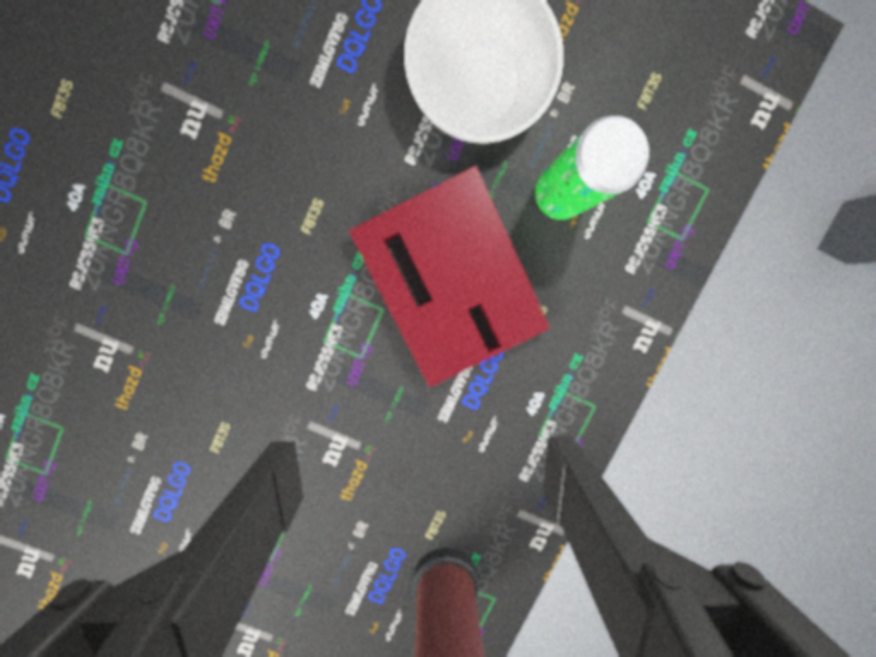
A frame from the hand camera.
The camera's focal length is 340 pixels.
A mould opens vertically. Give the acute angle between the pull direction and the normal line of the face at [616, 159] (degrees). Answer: 0
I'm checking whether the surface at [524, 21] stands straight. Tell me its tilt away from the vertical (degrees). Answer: 37
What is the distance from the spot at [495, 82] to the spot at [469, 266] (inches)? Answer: 8.6
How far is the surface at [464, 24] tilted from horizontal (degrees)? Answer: 41
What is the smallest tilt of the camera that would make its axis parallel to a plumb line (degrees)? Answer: 7
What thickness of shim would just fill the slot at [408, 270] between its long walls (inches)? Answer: 0.9
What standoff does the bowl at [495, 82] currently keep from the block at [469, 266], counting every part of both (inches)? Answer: 0.9
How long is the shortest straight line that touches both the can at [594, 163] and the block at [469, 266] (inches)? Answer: 2.2
